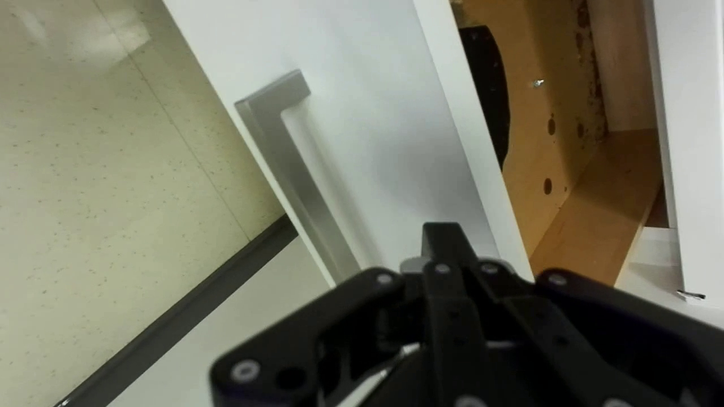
[INFO] sensor-to-handle located at <302, 189> distance: 7.9in
[INFO] camera-to-spot at pixel <538, 203> distance: 18.9in
[INFO] further back: the drawer located at <474, 130> or the paddle located at <491, 90>: The paddle
[INFO] excess range of the spot at pixel <77, 346> relative to the spot at pixel <427, 369>: 27.4in
[INFO] 3D distance between the paddle located at <491, 90> and the handle located at <302, 189>: 10.0in
[INFO] measured depth of the spot at pixel <306, 265>: 34.6in
